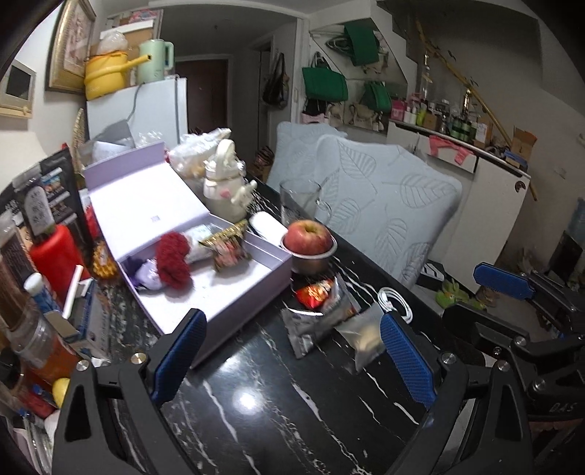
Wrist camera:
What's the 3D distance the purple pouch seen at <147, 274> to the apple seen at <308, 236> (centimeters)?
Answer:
27.7
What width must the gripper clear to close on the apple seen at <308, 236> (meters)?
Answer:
0.079
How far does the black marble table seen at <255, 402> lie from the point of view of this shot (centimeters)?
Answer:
21.3
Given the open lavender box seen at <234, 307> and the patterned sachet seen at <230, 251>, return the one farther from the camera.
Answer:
patterned sachet
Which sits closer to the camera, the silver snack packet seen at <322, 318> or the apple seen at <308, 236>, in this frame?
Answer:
silver snack packet
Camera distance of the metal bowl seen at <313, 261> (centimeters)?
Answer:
36.0
